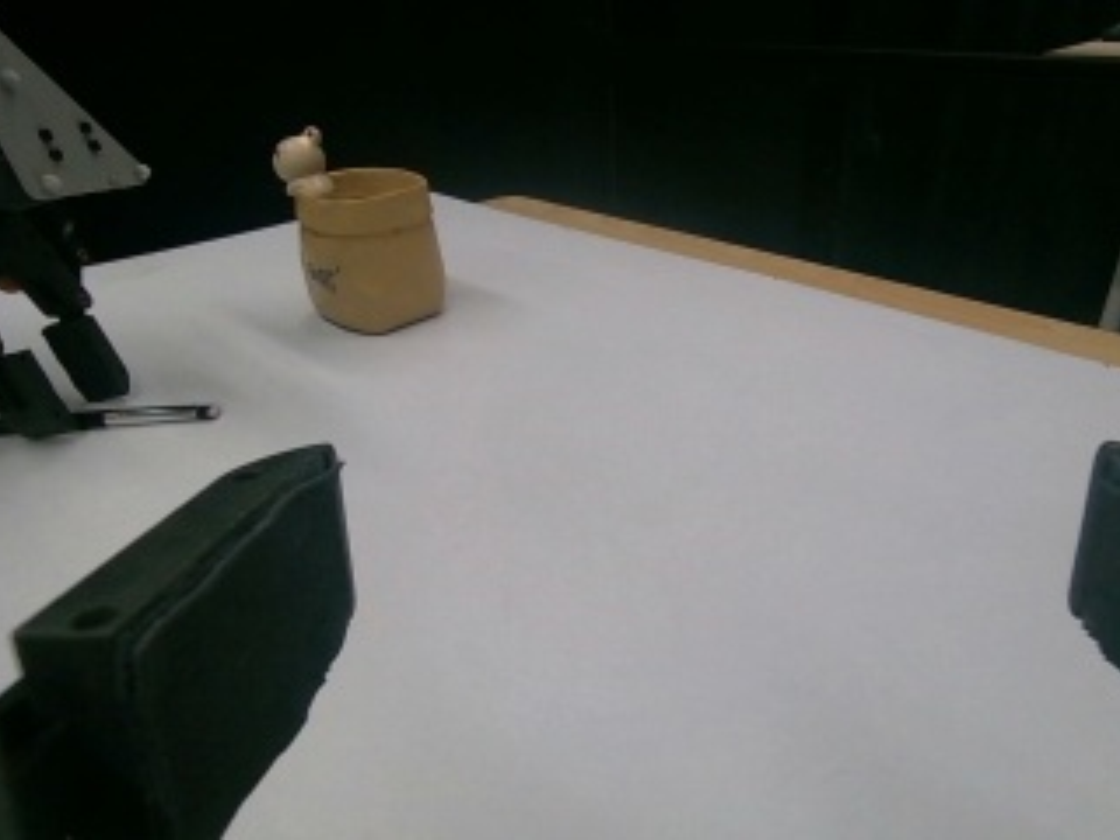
Q: Depth-wise, which is further back, the cup at pixel (369, 243) or the pen at pixel (103, 418)?
1: the cup
2: the pen
A: 1: the cup
Q: the cup at pixel (369, 243) how wide
1: 7cm
2: 12cm
3: 5cm
A: 1: 7cm
